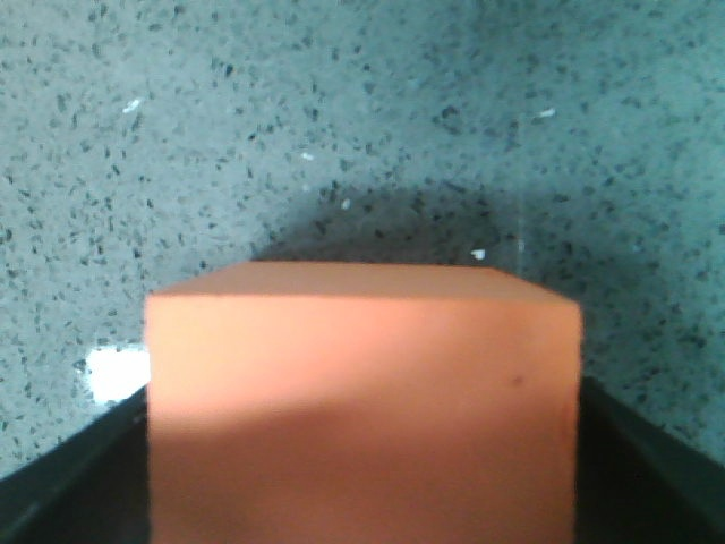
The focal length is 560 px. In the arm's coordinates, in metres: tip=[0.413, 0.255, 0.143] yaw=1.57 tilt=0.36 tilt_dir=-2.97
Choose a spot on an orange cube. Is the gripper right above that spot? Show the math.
Orange cube: pixel (363, 374)
Going straight down, the gripper lands at: (373, 412)
Gap right in the image ≈ 0.002 m
Gap up in the image ≈ 0.016 m
Image right, in the arm's axes = (cos(yaw), sin(yaw)) = (cos(1.57), sin(1.57)) = (0.001, 1.000)
Image up, in the arm's axes = (-sin(yaw), cos(yaw)) = (-1.000, 0.001)
Move = gap right · image right + gap up · image up = 0.002 · (0.001, 1.000) + 0.016 · (-1.000, 0.001) = (-0.016, 0.002) m
Goal = tip + move = (0.413, 0.255) + (-0.016, 0.002) = (0.397, 0.257) m
Distance to move = √((-0.016)² + 0.002²) = 0.016 m
Lined up (within 0.02 m)? 0.016 < 0.02, so yes
